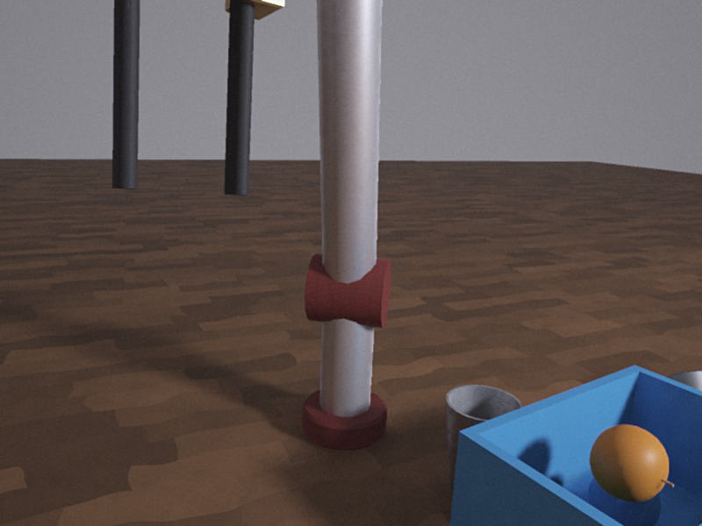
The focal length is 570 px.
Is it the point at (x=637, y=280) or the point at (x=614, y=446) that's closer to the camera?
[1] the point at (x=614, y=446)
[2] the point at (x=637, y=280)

1

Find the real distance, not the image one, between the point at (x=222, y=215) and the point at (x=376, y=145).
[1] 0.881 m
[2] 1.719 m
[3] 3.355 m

2

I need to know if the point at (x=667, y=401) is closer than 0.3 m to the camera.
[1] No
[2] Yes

1

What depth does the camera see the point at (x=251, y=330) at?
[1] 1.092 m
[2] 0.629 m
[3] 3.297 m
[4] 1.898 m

1

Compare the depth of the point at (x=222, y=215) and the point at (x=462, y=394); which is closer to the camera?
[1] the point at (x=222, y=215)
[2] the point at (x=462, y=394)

2

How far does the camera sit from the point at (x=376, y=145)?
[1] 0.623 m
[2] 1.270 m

1

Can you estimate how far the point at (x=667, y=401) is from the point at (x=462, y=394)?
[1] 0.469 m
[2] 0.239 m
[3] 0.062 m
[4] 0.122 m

2

